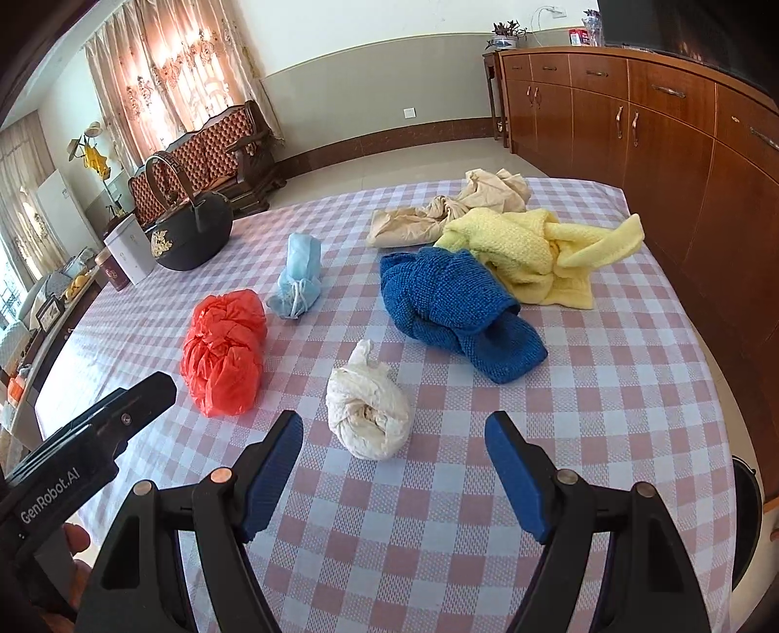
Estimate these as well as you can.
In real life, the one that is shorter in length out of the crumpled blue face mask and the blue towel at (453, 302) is the crumpled blue face mask.
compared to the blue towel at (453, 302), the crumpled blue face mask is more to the left in this shot.
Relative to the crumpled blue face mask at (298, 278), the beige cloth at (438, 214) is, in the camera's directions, 11.1 centimetres right, 5.8 centimetres up and 1.9 centimetres forward.
